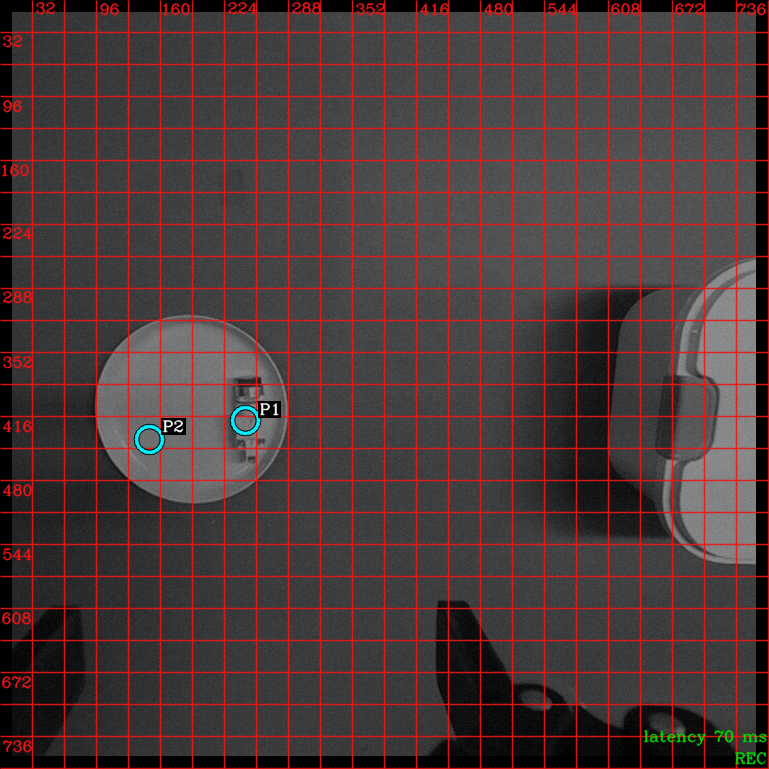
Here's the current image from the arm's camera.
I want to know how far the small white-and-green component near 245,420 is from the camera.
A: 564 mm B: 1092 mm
A
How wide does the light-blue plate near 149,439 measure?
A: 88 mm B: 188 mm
B
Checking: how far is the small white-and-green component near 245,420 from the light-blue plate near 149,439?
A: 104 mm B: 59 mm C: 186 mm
A
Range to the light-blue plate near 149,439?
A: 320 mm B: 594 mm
B
